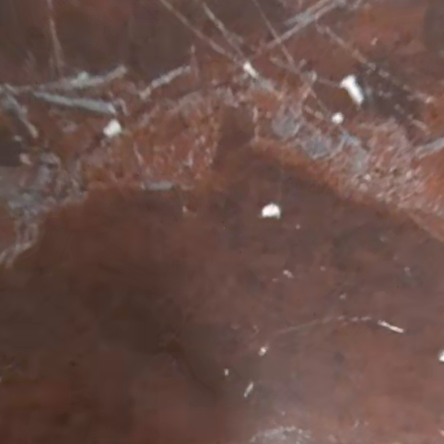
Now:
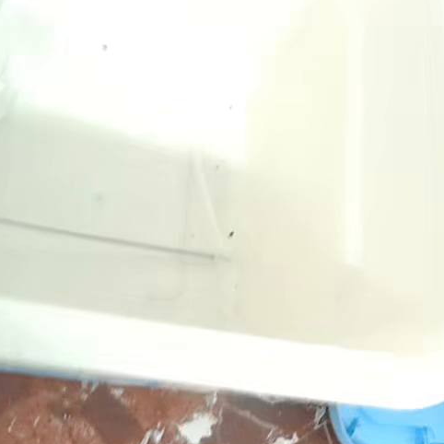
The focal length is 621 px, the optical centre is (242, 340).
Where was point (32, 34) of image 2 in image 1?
out of view
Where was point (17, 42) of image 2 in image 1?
out of view
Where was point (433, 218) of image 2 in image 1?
out of view
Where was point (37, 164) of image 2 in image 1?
out of view
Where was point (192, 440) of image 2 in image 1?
out of view
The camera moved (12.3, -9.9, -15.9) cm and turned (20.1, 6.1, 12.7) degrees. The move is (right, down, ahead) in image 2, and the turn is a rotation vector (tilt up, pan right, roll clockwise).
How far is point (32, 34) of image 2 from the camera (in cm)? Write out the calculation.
In image 1: out of view, so can't triangulate
Depth by eye ≈ 34.1 cm
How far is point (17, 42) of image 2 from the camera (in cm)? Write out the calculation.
In image 1: out of view, so can't triangulate
Depth by eye ≈ 33.6 cm
